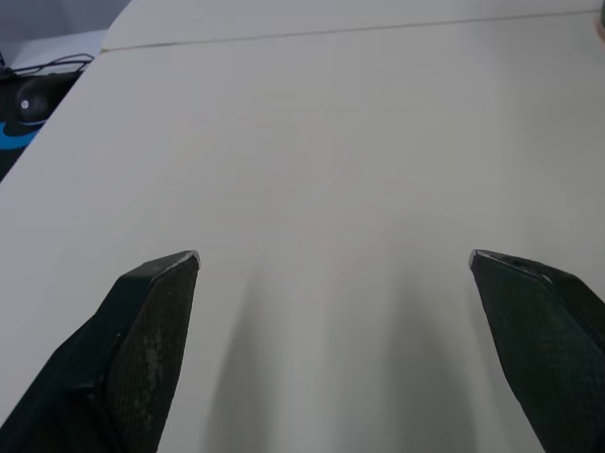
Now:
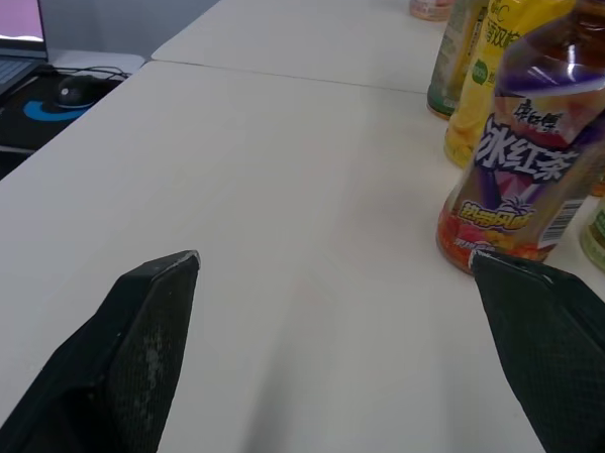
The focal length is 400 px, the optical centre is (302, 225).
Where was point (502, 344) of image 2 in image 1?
on the gripper
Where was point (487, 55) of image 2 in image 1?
out of view
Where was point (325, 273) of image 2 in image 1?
out of view
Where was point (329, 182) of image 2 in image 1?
hidden
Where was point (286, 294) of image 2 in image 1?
out of view
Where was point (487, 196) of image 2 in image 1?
out of view
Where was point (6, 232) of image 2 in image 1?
out of view
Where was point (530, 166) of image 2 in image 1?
out of view
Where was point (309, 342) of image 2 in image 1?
out of view
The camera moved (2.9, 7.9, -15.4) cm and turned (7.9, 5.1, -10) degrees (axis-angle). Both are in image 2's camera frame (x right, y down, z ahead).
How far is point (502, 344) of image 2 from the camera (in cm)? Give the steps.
In image 1: it moves with the camera, so can't triangulate
Depth by eye ≈ 8.8 cm
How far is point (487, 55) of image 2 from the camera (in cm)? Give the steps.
In image 1: out of view, so can't triangulate
Depth by eye ≈ 24.9 cm
